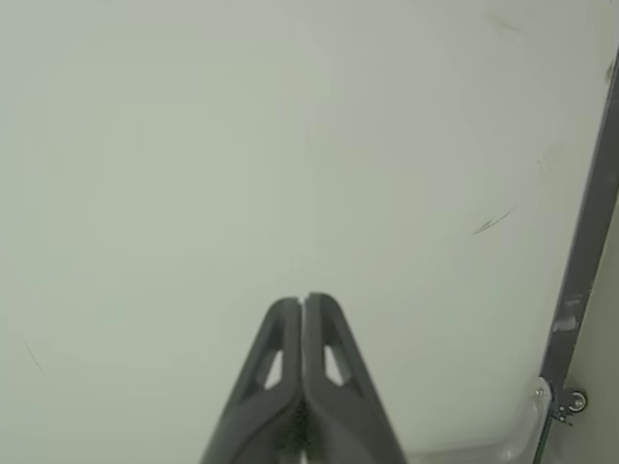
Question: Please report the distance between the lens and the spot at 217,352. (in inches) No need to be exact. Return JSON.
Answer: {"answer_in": 33}

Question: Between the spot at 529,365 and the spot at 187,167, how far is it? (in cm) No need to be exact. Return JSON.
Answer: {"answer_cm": 63}

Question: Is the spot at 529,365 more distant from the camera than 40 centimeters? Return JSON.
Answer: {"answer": true}

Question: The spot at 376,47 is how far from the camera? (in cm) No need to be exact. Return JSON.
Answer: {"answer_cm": 64}

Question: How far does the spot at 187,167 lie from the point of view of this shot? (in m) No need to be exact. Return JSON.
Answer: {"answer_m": 0.68}

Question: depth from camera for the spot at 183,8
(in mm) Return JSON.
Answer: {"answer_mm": 594}

